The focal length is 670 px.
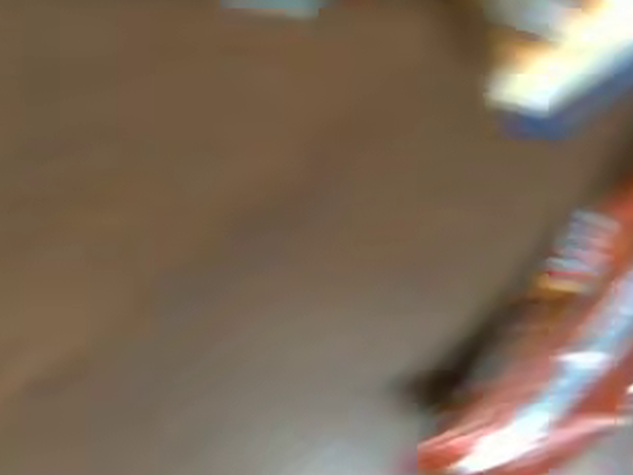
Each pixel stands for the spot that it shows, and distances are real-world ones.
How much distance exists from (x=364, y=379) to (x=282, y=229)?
0.233 feet

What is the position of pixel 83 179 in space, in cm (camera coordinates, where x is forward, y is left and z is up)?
(28.9, 10.3, 2.5)

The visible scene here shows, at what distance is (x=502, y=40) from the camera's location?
0.27 metres

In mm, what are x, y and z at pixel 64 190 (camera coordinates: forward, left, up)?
(290, 112, 21)

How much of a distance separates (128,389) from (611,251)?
8.19 inches

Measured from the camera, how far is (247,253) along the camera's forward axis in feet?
0.92

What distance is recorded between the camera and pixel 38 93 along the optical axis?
0.29 meters

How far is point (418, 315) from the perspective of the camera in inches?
10.78

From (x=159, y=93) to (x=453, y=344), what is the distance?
6.35 inches

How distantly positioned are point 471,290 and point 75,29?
20.2 centimetres

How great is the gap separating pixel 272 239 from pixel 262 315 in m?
0.03

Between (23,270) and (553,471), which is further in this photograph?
(23,270)

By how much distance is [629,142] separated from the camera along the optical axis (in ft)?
0.86

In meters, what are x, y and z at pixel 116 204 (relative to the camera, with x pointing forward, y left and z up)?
(0.287, 0.088, 0.014)

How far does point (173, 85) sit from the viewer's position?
0.925 ft

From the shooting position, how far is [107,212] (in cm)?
28.8

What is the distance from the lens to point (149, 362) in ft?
0.95

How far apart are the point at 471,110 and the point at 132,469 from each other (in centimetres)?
21.2

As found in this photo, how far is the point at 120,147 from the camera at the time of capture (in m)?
0.29
